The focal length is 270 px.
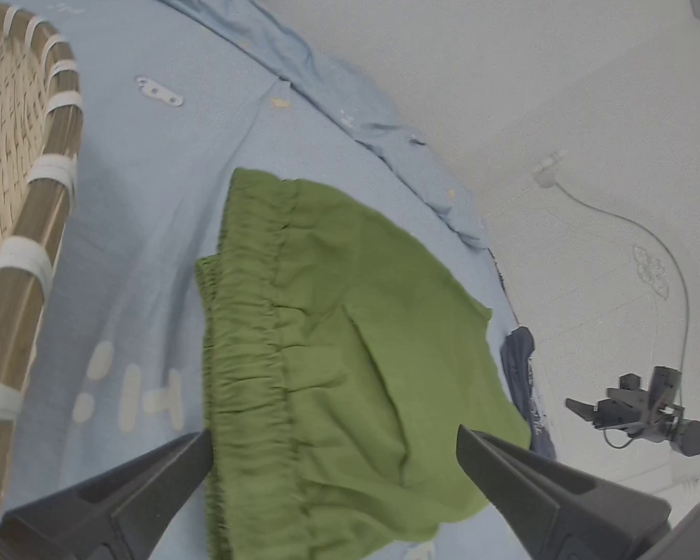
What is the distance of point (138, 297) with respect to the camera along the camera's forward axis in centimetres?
10.5

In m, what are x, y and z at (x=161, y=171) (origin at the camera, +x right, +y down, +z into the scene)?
(-0.124, -0.075, 0.148)

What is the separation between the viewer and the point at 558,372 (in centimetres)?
76.4

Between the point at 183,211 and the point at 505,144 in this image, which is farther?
the point at 505,144

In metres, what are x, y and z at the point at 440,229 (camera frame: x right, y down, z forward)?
(0.226, -0.126, 0.650)

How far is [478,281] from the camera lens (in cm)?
70.4

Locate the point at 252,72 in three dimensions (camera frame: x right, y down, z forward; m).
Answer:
(-0.142, -0.318, 0.335)

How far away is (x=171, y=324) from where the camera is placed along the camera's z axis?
0.368 ft

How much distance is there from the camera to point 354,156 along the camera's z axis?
442 mm

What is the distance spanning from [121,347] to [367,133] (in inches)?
21.87

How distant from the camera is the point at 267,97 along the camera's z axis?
32.3cm

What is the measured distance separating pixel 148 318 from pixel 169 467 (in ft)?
0.25

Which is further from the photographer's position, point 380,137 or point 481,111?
point 481,111

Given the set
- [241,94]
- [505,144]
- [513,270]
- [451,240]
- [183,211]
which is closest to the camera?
[183,211]

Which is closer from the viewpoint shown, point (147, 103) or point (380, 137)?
point (147, 103)

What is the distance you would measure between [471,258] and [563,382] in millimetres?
549

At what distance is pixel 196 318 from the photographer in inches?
4.88

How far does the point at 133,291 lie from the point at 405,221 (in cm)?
42.0

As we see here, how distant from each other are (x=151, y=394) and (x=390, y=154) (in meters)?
0.59

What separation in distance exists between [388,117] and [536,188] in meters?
0.94

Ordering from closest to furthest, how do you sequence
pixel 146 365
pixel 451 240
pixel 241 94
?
pixel 146 365 < pixel 241 94 < pixel 451 240

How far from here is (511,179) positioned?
1225mm

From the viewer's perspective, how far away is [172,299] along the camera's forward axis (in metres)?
0.12
